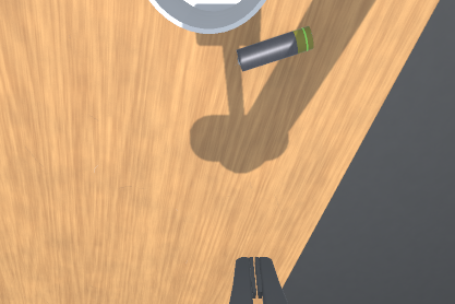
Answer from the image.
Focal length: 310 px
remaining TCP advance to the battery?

Close to 0.217 meters.

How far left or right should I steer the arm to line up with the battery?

About 0.035 meters to the right.

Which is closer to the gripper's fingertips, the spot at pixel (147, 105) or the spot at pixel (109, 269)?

It's the spot at pixel (147, 105) that's closer.

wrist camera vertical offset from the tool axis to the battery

Moving 0.042 meters up aligns it.

